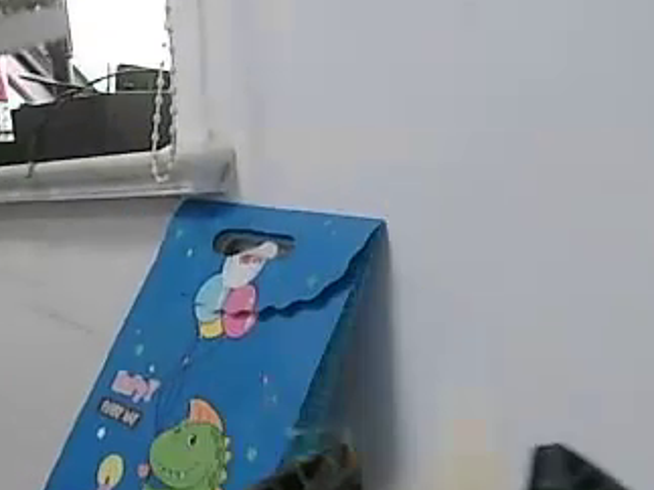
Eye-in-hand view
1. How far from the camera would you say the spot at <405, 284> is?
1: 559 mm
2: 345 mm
1
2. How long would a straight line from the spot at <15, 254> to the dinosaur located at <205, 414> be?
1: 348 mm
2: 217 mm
1
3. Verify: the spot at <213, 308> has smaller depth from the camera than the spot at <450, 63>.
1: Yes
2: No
2
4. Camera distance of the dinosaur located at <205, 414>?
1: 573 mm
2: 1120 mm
1
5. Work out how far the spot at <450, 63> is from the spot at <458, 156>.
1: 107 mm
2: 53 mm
2
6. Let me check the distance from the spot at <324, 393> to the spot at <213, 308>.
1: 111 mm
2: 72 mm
1
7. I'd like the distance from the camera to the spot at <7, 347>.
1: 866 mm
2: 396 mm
1
